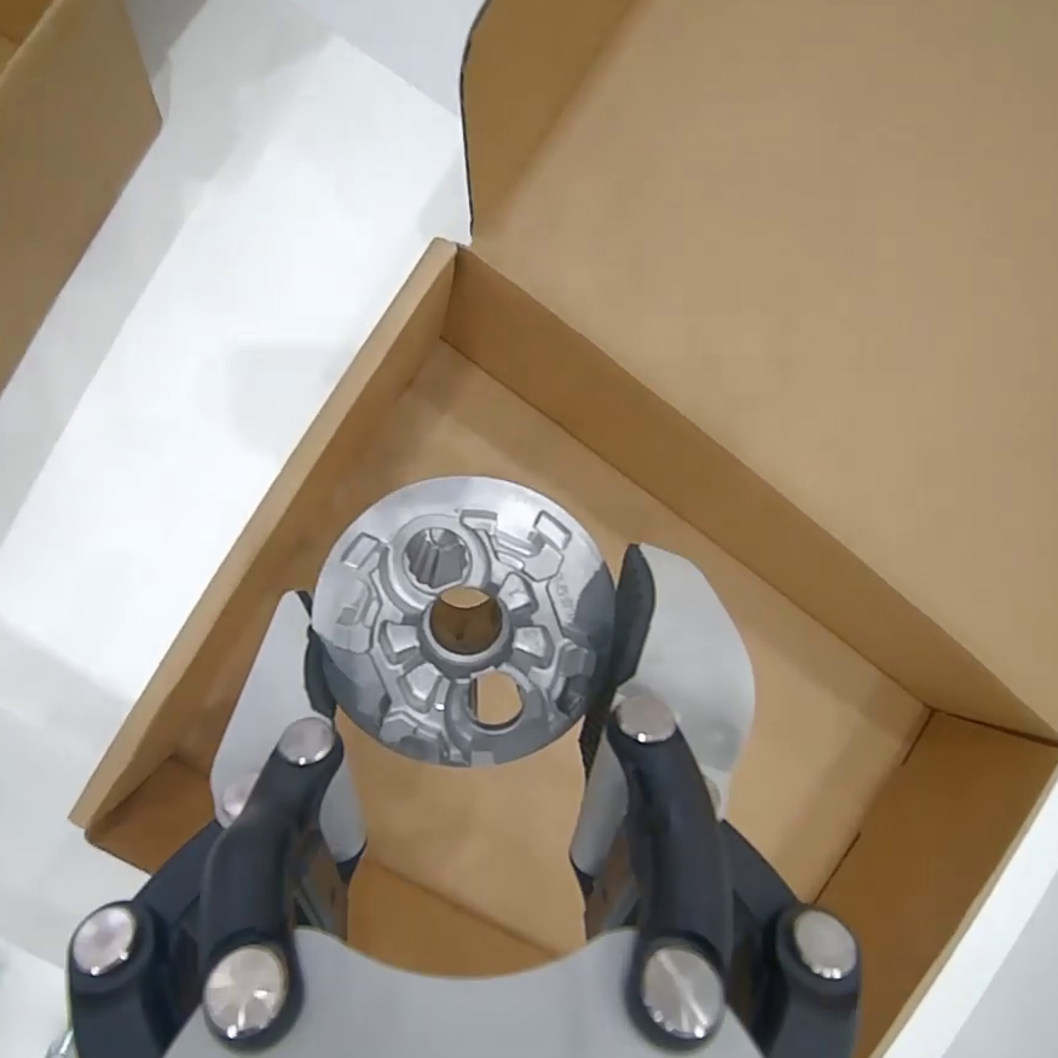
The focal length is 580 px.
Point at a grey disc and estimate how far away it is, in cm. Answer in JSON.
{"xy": [446, 582], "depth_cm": 11.0}
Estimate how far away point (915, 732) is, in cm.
28.9
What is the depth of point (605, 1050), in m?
0.054
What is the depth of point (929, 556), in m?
0.199
